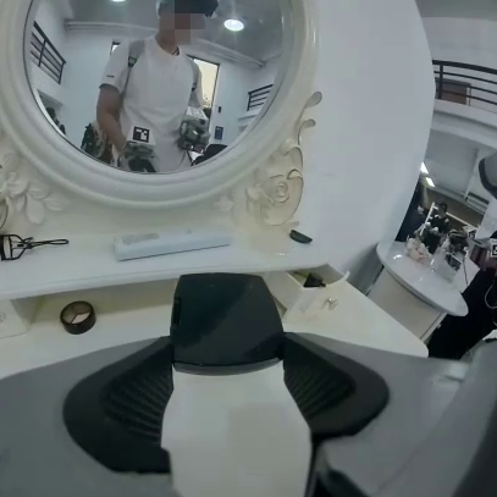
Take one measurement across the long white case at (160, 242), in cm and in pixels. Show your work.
Real size: about 18.2 cm
Edge pixels: (113, 249), (230, 234)
Size in pixels = sqrt((230 - 113)^2 + (249 - 234)^2) = 118 px
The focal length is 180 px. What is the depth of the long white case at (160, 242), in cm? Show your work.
Distance = focal length * real size / size in pixels = 180 * 18.2 / 118 = 27.8 cm
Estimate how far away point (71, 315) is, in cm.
20.7
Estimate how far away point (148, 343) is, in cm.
7.4
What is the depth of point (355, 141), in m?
0.455
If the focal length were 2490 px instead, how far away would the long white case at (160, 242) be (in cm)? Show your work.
Distance = focal length * real size / size in pixels = 2490 * 18.2 / 118 = 384.1 cm
